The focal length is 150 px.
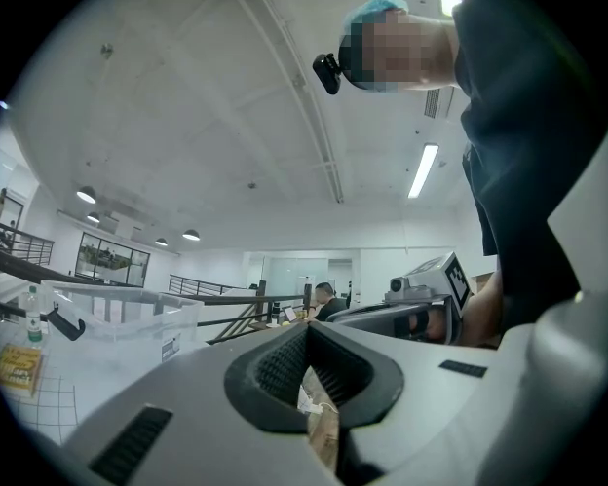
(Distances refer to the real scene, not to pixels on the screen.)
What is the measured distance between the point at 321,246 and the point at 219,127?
331.8 cm

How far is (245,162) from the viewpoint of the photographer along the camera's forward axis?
2870mm

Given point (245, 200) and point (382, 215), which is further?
point (245, 200)

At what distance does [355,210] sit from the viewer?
3.582 metres

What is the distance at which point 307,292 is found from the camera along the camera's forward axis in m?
3.368

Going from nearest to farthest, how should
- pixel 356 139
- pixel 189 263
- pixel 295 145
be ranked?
pixel 356 139 → pixel 295 145 → pixel 189 263

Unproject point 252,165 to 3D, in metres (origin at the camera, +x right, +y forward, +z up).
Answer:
(-1.128, 2.950, 1.734)

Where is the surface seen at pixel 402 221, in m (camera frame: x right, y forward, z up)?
(2.367, 3.128, 0.524)

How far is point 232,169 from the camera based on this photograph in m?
3.072

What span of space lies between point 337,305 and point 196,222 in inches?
259.14

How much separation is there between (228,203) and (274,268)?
2.927 metres

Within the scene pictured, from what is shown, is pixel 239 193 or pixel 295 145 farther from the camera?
pixel 239 193

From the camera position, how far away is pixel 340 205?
3.736 meters

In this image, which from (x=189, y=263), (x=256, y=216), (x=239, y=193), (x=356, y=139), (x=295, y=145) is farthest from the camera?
(x=189, y=263)

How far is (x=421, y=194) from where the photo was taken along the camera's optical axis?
2828mm

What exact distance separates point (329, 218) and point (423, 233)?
2324mm

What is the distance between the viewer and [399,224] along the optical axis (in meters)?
3.146

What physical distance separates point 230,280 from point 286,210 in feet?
10.174

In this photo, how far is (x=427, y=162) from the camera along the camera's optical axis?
1540mm

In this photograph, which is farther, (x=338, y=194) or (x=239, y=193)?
(x=239, y=193)

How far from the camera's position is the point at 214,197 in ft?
13.317

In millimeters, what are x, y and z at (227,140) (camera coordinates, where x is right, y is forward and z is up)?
(-1454, 2303, 1966)

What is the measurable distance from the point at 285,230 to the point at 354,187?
210.4 centimetres
